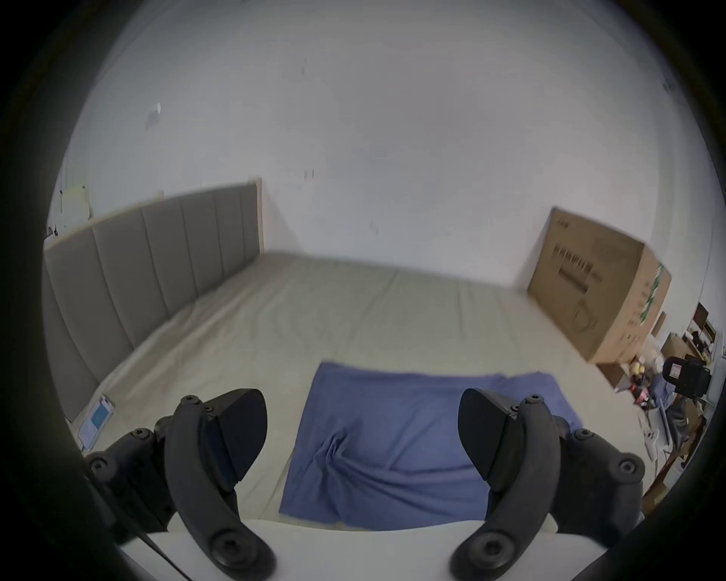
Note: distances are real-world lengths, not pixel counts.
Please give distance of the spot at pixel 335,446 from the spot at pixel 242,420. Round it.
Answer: 31 cm
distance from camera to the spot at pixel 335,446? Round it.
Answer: 30 cm
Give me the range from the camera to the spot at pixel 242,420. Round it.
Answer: 7 cm
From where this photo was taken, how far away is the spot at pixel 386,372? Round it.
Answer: 46 cm
